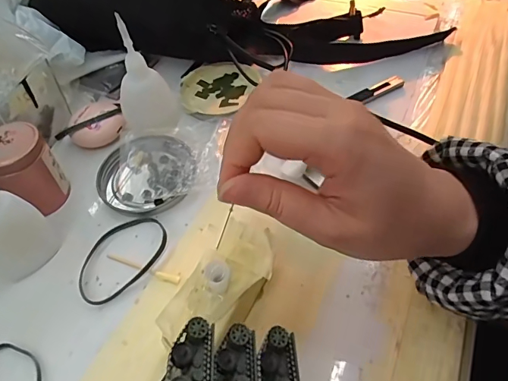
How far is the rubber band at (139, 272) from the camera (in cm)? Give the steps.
Opposite edges: (80, 295), (158, 221)
Actual span ≈ 7.8 cm
Span in pixels = √((158 − 80)² + (295 − 221)²) = 108 px
Focal length ≈ 420 px
Depth = focal length × actual span ÷ span in pixels = 420 × 7.8 ÷ 108 = 30.3 cm
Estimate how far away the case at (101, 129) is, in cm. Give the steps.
Opposite edges: (68, 123), (124, 123)
Actual span ≈ 5.0 cm
Span in pixels = 124 − 68 = 56 px
Depth = focal length × actual span ÷ span in pixels = 420 × 5.0 ÷ 56 = 37.5 cm
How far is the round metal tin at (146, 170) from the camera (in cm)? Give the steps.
Opposite edges: (96, 175), (195, 175)
Actual span ≈ 8.1 cm
Span in pixels = 195 − 96 = 99 px
Depth = focal length × actual span ÷ span in pixels = 420 × 8.1 ÷ 99 = 34.4 cm
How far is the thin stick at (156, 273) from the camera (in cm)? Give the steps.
Opposite edges: (107, 257), (181, 279)
Actual span ≈ 5.4 cm
Span in pixels = √((181 − 107)² + (279 − 257)²) = 77 px
Depth = focal length × actual span ÷ span in pixels = 420 × 5.4 ÷ 77 = 29.5 cm
